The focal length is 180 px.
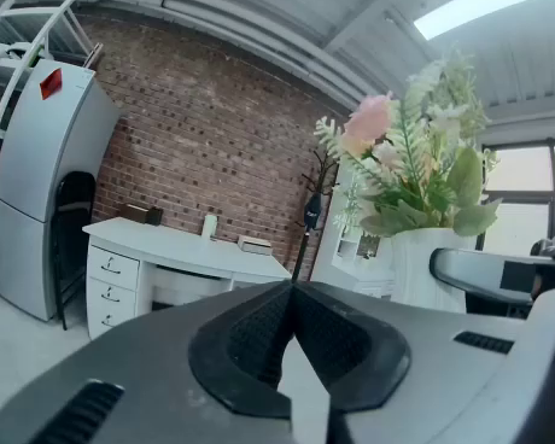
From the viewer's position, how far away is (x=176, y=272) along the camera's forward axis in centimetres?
128.6

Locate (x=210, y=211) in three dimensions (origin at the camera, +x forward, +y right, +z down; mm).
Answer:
(1485, -561, -78)

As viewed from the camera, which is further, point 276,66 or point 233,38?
point 276,66

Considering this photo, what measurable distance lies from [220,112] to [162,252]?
3.954 ft

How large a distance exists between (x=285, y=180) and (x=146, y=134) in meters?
1.278

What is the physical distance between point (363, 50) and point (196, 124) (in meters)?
1.868

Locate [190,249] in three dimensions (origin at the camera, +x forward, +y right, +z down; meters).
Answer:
(1.091, -0.543, 0.178)

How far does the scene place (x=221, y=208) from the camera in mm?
1516

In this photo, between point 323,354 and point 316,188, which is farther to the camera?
point 316,188

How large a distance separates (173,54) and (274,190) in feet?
5.189

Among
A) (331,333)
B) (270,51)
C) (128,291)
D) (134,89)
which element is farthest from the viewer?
(270,51)

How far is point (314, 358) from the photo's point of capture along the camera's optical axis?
0.093m

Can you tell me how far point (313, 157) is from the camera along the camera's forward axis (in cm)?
179.0

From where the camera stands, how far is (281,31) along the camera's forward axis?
1012mm

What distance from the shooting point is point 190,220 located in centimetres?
143.2

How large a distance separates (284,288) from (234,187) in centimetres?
151.3

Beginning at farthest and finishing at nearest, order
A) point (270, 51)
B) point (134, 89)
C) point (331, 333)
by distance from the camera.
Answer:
point (270, 51), point (134, 89), point (331, 333)

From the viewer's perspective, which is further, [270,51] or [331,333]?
[270,51]

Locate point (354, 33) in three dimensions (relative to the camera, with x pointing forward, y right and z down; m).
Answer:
(0.982, 0.651, -1.602)

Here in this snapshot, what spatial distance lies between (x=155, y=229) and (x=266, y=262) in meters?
0.829

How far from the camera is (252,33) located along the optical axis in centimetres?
106.6

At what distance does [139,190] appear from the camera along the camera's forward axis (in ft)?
4.051

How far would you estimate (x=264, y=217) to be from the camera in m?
1.685
